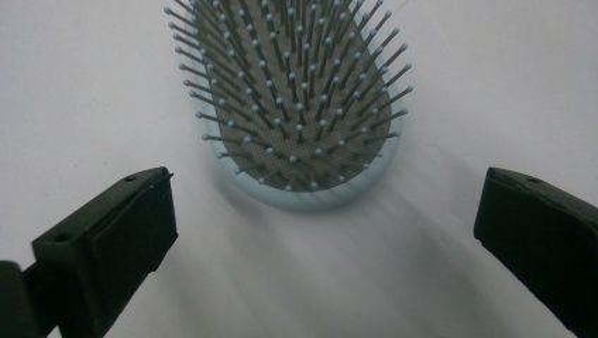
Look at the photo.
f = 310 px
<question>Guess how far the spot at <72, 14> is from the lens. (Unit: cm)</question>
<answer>About 15.2 centimetres from the camera.</answer>
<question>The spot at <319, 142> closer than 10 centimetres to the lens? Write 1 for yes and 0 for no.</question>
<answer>1</answer>
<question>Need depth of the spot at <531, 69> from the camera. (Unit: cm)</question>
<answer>It's roughly 12.6 centimetres from the lens.</answer>
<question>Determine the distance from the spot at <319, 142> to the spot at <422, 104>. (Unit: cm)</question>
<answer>Just about 6.6 centimetres.</answer>
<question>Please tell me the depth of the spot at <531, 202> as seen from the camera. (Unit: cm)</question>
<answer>I'd estimate 6.9 centimetres.</answer>
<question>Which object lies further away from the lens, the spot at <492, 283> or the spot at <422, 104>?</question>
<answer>The farther one is the spot at <422, 104>.</answer>
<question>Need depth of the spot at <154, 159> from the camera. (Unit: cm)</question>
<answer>The spot at <154, 159> sits about 12.6 centimetres away.</answer>
